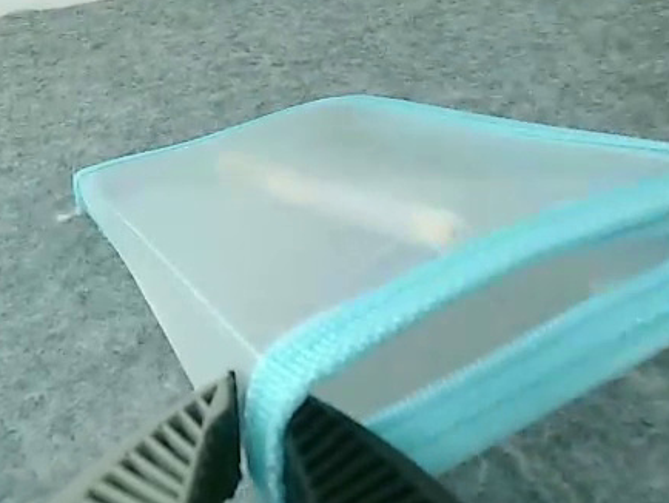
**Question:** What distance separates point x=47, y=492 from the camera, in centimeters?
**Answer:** 20.9 centimeters

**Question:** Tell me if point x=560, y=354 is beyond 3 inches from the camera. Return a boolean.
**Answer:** True

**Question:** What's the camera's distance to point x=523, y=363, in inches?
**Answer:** 5.2 inches

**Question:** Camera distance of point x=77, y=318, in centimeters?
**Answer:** 25.4 centimeters

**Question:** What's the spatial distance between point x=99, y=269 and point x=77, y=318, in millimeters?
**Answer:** 24 millimeters

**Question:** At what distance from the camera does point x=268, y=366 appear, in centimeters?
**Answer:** 11.4 centimeters

